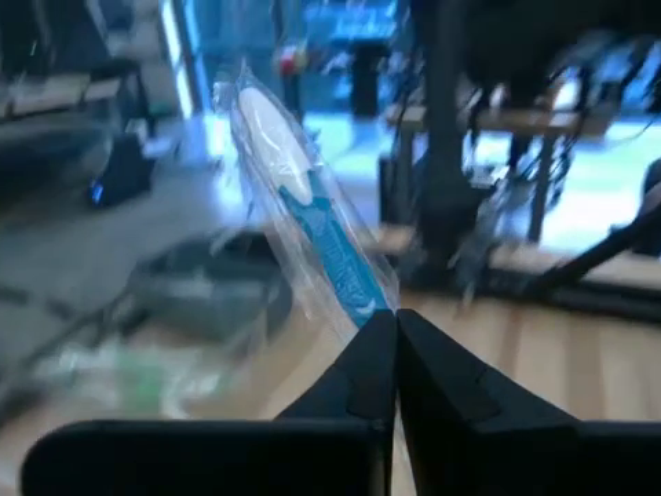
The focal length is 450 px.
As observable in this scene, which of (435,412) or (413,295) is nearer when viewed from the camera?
(435,412)

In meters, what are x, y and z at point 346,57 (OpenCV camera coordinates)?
(0.152, -1.764, 4.132)

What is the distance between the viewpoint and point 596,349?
1.712ft

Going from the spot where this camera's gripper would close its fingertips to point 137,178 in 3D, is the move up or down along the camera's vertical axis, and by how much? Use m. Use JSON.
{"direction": "up", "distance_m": 0.576}

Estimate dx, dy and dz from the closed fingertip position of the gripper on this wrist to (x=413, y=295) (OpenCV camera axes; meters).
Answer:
(0.109, 0.051, 0.557)

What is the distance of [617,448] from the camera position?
33 millimetres

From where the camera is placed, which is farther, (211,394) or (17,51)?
(17,51)

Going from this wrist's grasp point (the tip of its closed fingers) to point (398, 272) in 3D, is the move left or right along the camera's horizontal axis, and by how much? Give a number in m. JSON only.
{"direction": "right", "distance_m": 0.091}

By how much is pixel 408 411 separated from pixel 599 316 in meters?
0.602

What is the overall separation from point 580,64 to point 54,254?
3.328m

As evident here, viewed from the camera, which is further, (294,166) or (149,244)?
(149,244)

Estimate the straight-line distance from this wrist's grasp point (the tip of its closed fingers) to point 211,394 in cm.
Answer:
45.5

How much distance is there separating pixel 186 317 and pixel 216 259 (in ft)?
0.439

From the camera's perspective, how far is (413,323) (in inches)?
3.72

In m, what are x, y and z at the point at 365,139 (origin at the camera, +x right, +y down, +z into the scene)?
(0.341, -1.030, 4.257)

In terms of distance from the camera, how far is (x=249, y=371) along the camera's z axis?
1.786 ft

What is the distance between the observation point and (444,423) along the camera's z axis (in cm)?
6.7

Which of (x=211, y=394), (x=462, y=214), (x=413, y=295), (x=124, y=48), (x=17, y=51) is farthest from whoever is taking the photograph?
(x=124, y=48)

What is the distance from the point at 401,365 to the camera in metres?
0.088

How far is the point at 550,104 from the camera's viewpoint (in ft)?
6.358

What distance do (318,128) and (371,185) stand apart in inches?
47.08

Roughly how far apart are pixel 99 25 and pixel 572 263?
4.388 m

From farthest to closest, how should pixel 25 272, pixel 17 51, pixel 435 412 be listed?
pixel 17 51
pixel 25 272
pixel 435 412

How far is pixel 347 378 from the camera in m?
0.069

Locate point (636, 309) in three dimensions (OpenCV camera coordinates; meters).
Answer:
(0.406, 0.081, 0.561)

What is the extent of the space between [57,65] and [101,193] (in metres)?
1.130

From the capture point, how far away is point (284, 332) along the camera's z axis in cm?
60.8
